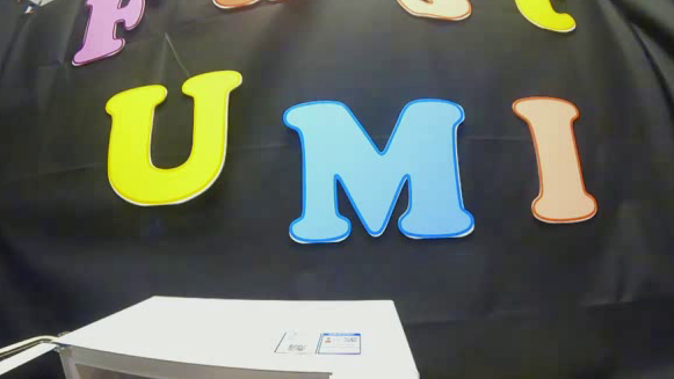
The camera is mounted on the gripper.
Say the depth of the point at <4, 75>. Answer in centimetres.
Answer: 77.8 cm
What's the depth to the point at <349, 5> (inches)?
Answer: 30.0 in
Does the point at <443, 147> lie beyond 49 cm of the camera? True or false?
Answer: true
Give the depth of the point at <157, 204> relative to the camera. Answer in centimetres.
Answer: 67.8 cm
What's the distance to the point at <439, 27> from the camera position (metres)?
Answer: 0.746 m
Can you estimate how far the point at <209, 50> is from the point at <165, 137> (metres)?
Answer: 0.248 m
